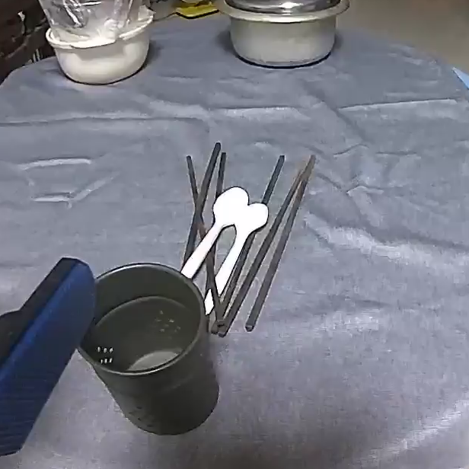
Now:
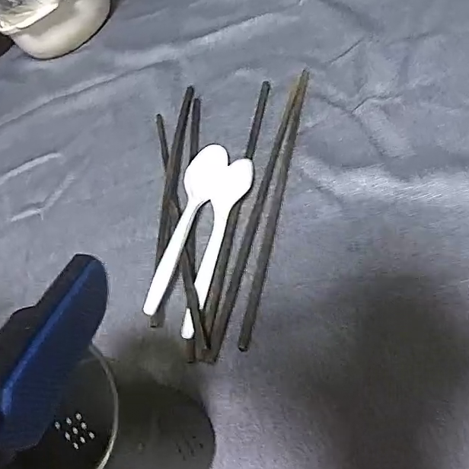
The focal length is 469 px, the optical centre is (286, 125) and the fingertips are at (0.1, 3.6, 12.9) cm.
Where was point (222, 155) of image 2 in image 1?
[244, 197]
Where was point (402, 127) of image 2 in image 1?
[381, 209]
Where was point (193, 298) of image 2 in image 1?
[212, 288]
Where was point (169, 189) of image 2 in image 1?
[198, 210]
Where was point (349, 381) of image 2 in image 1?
[328, 363]
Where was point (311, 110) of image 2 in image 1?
[315, 184]
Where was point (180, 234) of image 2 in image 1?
[207, 243]
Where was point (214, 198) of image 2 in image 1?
[237, 224]
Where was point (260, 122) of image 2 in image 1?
[275, 182]
